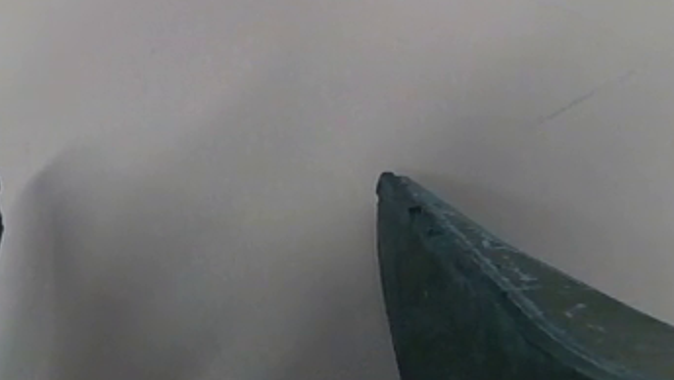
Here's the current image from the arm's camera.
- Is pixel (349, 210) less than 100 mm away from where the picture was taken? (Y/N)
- N
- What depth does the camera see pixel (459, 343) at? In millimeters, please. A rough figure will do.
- About 106 mm
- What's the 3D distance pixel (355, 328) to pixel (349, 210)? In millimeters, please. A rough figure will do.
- About 21 mm
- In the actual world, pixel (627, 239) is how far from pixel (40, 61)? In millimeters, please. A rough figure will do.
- About 121 mm
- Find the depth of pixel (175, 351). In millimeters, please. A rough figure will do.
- About 160 mm
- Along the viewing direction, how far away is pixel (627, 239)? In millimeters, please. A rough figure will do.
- About 157 mm
